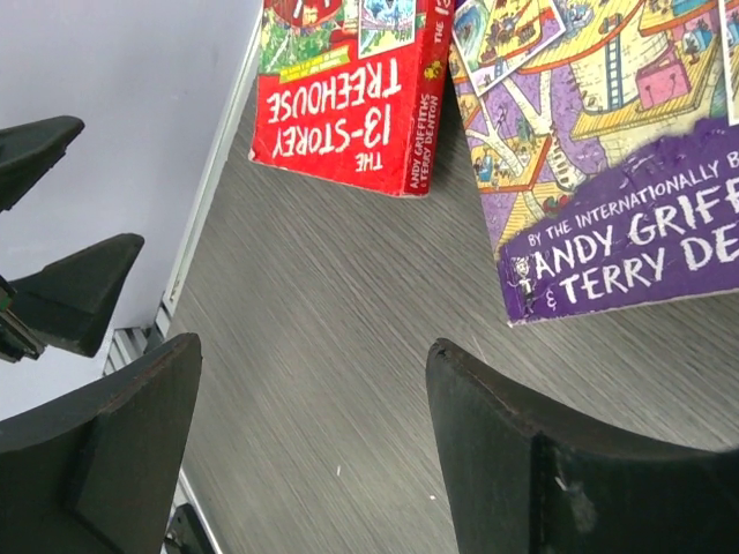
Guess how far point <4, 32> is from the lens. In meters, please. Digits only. 0.307
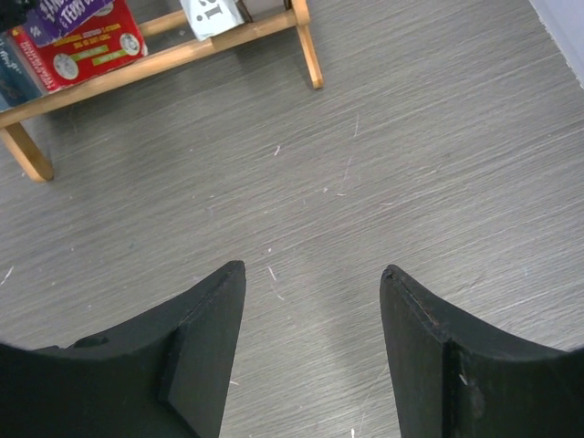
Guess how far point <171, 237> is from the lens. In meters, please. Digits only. 0.445
